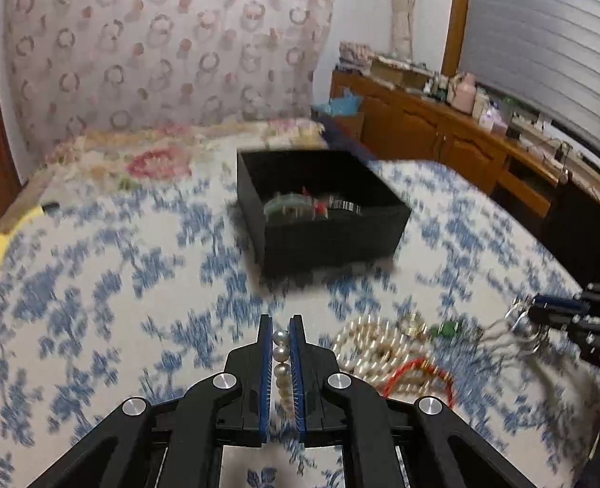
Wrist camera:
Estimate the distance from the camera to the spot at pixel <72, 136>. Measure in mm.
approx. 1459 mm
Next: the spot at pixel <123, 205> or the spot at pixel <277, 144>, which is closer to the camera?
the spot at pixel <123, 205>
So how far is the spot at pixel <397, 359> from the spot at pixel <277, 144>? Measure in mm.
approx. 1137 mm
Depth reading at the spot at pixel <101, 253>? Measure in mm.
approx. 227 mm
